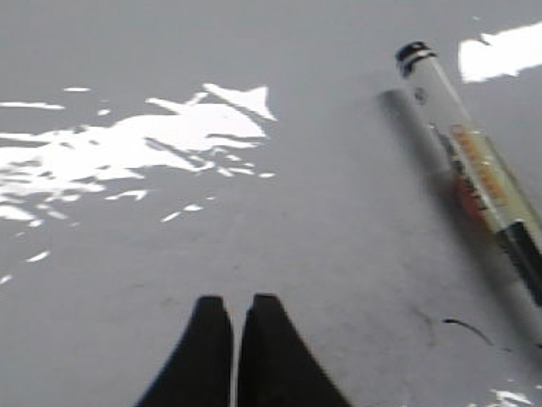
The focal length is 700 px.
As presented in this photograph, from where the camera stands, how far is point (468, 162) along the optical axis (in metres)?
0.27

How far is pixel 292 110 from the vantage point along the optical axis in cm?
26.9

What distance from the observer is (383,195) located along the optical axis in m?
0.27

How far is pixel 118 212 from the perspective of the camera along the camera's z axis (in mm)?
227

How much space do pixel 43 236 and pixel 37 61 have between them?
0.212 feet

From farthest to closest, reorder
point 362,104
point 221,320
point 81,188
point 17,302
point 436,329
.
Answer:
point 362,104, point 436,329, point 81,188, point 17,302, point 221,320

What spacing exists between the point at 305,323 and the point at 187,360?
0.15 m

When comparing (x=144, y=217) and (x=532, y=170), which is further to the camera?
(x=532, y=170)

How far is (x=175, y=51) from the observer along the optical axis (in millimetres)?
260

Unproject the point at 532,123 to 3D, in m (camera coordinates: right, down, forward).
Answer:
(0.115, -0.036, 0.314)

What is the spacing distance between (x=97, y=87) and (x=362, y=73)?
111mm

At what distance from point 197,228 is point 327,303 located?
0.05 m

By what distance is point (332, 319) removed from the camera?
0.24 meters

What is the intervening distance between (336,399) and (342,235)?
169 mm

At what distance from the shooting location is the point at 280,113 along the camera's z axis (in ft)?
0.87

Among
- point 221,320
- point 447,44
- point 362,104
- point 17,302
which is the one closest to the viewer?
point 221,320

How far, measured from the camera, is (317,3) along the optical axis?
0.30 meters

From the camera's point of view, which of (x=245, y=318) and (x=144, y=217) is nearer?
(x=245, y=318)

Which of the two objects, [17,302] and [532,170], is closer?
[17,302]

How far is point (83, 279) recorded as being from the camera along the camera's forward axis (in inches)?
8.45

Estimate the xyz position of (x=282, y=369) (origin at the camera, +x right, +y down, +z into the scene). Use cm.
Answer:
(0.1, 2.1, 9.1)

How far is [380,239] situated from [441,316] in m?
0.03

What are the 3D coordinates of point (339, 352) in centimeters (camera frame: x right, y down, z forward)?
(2.2, 4.8, 23.5)
